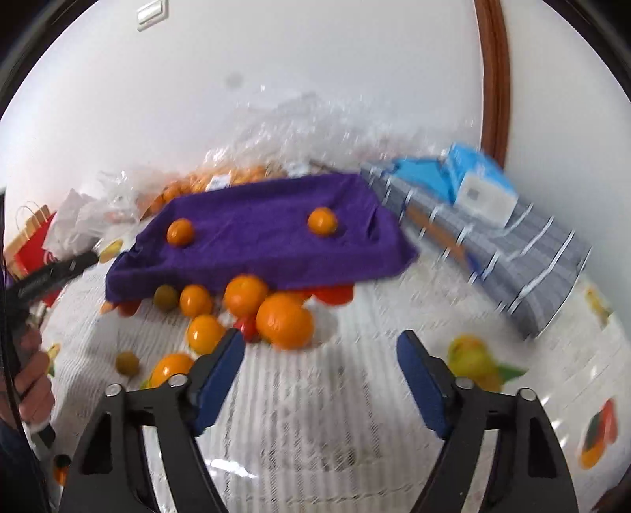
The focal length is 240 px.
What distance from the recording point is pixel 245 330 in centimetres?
18.0

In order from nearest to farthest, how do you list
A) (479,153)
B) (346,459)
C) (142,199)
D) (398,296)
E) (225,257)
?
(346,459), (398,296), (225,257), (479,153), (142,199)

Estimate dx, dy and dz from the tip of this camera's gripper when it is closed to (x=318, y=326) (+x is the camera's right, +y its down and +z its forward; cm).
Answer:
(-0.2, 1.1, 7.0)

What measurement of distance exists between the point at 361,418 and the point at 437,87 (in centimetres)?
63.5

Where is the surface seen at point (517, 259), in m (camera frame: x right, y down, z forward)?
(0.215, -0.010, 0.201)

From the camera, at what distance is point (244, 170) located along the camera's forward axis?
431mm

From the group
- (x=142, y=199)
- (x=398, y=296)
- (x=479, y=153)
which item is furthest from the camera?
(x=142, y=199)

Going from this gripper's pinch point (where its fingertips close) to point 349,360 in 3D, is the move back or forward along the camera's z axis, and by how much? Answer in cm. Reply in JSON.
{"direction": "forward", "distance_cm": 4.2}

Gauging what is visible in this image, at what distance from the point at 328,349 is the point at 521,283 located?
6.96 inches

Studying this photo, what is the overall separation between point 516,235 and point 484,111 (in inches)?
16.67

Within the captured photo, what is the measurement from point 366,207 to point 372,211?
0.022 m

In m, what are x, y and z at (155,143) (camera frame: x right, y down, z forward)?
(-0.408, -0.311, 0.441)

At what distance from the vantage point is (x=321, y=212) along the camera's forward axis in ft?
0.907

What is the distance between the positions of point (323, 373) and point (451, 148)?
15.83 inches

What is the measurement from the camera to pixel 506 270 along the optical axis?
0.169 meters

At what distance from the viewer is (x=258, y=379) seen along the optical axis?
0.538 ft

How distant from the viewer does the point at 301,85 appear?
1.339ft

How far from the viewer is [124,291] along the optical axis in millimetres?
225

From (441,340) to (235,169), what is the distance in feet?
1.469

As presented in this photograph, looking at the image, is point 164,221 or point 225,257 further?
point 164,221

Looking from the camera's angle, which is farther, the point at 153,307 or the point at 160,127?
the point at 160,127

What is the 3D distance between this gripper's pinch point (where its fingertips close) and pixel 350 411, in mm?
62

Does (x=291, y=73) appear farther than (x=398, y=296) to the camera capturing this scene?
Yes

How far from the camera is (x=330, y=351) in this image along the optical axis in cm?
17.9

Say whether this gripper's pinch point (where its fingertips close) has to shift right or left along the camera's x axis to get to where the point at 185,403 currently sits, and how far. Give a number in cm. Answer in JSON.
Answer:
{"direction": "left", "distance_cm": 4.5}

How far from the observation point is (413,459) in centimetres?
10.7

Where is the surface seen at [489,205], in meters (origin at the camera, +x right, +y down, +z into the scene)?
(0.224, -0.084, 0.257)
